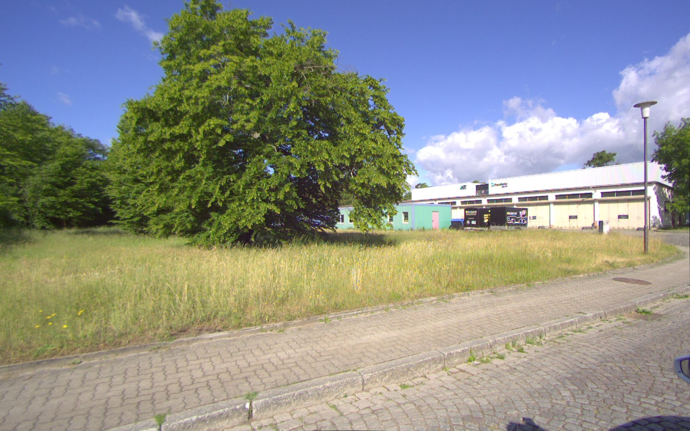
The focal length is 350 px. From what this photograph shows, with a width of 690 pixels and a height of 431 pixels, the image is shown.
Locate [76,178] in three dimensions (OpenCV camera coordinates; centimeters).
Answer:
(-3177, -443, 4149)

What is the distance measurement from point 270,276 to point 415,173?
543 inches

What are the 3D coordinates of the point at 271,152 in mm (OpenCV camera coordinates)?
(-3017, -2493, 13942)

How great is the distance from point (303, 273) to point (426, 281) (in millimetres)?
2471

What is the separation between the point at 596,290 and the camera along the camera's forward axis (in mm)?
7116

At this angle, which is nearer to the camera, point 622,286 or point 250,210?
point 622,286

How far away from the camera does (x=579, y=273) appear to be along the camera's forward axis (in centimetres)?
883

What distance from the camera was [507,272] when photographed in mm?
7929

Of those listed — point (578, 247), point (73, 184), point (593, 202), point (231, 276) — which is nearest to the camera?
point (231, 276)

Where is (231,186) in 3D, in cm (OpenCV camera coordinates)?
(-456, -120, 1392)

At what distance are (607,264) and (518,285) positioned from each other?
4426mm

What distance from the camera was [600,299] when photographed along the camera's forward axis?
6435mm

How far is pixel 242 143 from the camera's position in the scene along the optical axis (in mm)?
16666

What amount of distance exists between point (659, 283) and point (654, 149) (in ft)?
158

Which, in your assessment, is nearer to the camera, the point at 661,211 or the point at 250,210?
the point at 250,210

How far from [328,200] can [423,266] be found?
1232 cm

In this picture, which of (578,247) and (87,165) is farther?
(87,165)

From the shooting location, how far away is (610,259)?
33.7 feet

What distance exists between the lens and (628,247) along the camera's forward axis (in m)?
12.5

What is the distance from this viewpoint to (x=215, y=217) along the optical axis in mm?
15188

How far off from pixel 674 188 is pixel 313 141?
2033 inches

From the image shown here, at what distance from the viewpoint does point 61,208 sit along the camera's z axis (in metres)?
41.6

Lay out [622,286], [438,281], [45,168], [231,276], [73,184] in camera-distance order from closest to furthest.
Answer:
[231,276], [438,281], [622,286], [45,168], [73,184]
